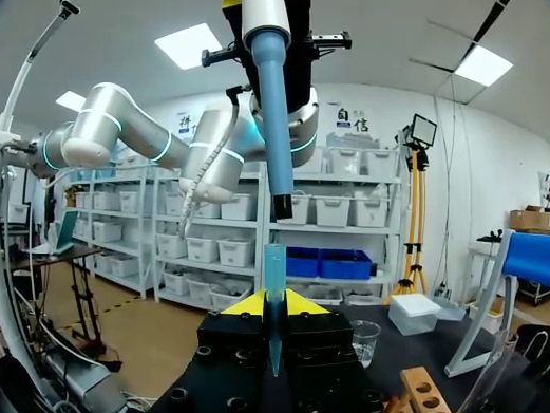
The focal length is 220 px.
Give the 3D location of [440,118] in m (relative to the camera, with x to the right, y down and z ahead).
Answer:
(2.060, -1.106, 2.048)

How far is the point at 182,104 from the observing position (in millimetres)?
2710

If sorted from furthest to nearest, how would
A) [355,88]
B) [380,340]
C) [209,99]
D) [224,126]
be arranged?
1. [209,99]
2. [355,88]
3. [380,340]
4. [224,126]

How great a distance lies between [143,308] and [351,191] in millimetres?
2404

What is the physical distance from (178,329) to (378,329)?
5.938 ft

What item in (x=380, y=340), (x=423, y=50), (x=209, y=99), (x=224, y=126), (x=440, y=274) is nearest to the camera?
(x=224, y=126)

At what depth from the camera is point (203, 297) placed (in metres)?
1.921

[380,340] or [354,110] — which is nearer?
[380,340]

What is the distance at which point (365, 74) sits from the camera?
2.056 meters

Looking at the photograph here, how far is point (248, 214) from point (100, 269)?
2.349 meters

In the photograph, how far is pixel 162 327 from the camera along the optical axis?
153.2 centimetres

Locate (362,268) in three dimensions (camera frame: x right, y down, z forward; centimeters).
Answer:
(68.5, 48.5, 160.0)

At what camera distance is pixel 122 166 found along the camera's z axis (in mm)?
2263

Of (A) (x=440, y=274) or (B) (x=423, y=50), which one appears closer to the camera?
(B) (x=423, y=50)

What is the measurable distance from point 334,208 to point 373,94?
1632 millimetres

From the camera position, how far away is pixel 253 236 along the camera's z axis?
2299 millimetres

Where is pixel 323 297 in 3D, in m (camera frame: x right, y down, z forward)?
(0.461, 0.861, 1.959)

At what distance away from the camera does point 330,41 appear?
172 mm

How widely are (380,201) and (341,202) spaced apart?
0.318 m

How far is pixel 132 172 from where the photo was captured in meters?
2.253

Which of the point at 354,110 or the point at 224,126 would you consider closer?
the point at 224,126

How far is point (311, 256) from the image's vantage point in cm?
204.5

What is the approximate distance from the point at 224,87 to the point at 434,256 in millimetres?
3284
